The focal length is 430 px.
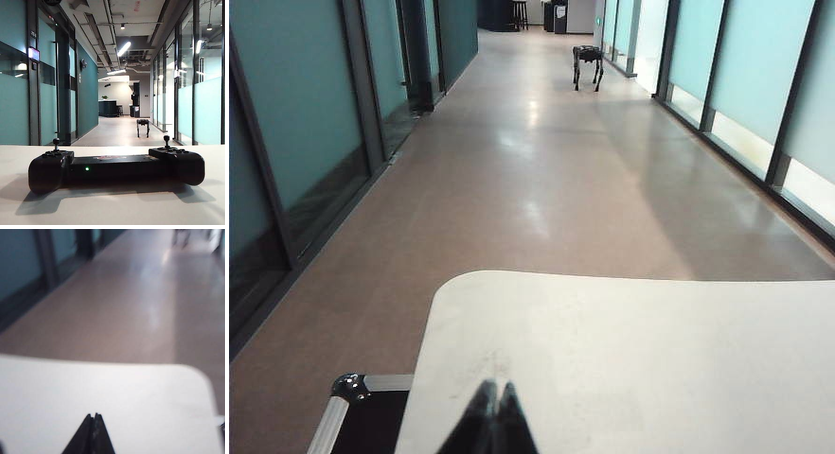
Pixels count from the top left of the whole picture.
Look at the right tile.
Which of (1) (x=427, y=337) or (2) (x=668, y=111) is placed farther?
(2) (x=668, y=111)

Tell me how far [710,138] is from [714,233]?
3.571 ft

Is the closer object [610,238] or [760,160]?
[610,238]

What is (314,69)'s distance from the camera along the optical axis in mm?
1693

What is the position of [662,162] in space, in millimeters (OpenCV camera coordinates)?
(706, -377, 2489)

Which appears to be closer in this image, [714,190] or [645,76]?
[714,190]

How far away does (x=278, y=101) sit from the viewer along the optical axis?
1476 mm

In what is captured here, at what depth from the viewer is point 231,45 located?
3.969ft

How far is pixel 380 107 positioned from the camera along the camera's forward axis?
7.504 ft

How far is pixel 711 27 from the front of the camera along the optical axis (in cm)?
253.0

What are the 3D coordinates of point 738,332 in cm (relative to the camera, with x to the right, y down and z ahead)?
(16.8, 8.9, 36.7)

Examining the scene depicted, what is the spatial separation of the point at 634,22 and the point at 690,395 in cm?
398.4

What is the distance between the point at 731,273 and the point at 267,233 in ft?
5.311

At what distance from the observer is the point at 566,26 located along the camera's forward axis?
17.596ft

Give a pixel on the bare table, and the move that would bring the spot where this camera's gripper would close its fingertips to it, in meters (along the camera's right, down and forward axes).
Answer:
(636, 359), offset (0.085, 0.065, 0.242)

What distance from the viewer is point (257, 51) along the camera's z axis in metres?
1.354

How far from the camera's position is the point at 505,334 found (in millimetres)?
355

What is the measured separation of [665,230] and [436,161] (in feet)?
4.366
